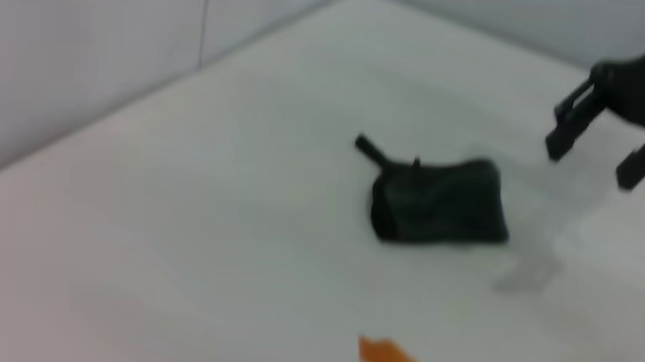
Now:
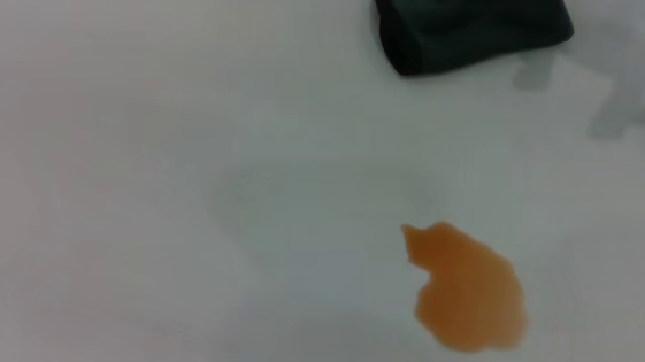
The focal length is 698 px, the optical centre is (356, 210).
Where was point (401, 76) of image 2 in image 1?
[381, 241]
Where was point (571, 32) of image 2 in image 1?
[507, 237]
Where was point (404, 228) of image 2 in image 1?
[360, 337]
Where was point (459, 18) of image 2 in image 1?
[428, 211]
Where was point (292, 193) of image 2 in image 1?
[287, 299]
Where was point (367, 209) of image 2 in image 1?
[337, 320]
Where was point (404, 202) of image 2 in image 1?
[364, 321]
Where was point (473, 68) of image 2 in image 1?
[432, 246]
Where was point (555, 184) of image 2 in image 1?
[475, 332]
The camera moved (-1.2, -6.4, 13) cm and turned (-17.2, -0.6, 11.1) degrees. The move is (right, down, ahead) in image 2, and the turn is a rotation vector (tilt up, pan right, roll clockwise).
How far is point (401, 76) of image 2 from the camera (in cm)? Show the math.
Match in image 1: (381, 241)
Lens distortion: small
With the camera's turn undone = (381, 241) rotated by (17.2, 0.6, -11.1) degrees = (374, 22)
Shift in y = 22 - 76 = -54 px
Pixels from centre = 22 - 210 = -188 px
Depth = (focal length * move down - pixels from centre * move ahead) / shift = (698 * (-6.4) - (-188) * 13) / (-54) = (-4467.2 - (-2444)) / (-54) = -2023.2 / (-54) = 37.5 cm
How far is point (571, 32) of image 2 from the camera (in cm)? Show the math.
Match in image 1: (507, 237)
Lens distortion: small
With the camera's turn undone = (507, 237) rotated by (17.2, 0.6, -11.1) degrees = (503, -8)
Shift in x = 503 - 571 = -68 px
Pixels from centre = 503 - 356 = 147 px
Depth = (focal length * move right - pixels from centre * move ahead) / shift = (698 * (-1.2) - 147 * 13) / (-68) = (-837.6 - 1911) / (-68) = -2748.6 / (-68) = 40.4 cm
